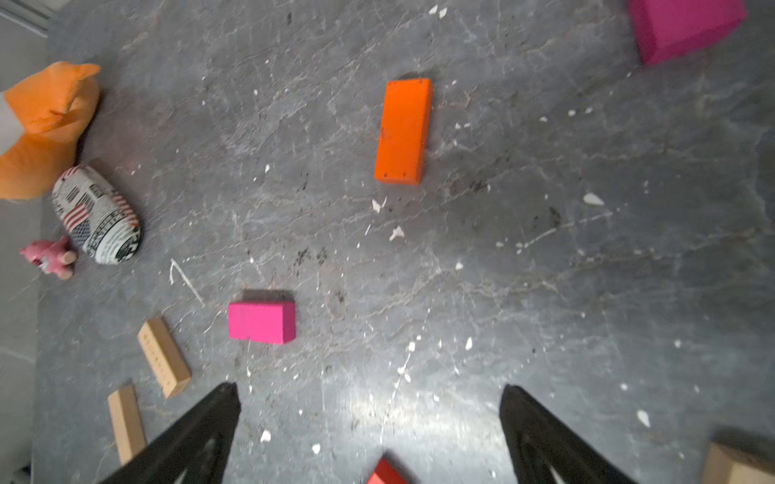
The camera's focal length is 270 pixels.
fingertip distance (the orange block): 144 mm
